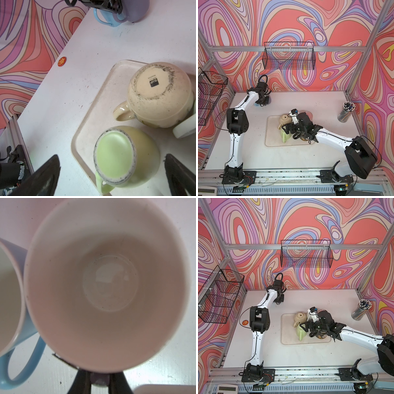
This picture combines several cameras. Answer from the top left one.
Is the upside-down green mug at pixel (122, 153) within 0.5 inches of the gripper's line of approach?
no
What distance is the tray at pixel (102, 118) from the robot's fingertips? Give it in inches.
about 7.4 inches
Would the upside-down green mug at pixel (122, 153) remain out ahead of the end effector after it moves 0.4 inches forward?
yes
